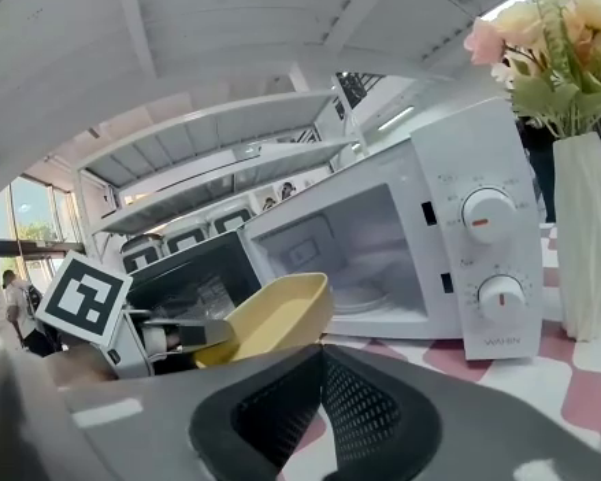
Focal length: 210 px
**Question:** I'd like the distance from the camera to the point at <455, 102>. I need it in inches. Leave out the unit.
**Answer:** 118.0

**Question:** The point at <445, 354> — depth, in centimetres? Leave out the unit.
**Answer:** 19.9

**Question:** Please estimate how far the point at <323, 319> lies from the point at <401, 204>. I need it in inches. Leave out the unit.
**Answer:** 5.8

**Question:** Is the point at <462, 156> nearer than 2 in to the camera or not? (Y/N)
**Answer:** N

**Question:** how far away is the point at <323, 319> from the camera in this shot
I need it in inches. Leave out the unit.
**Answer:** 8.4

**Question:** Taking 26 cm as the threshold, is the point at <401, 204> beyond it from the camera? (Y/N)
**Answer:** N

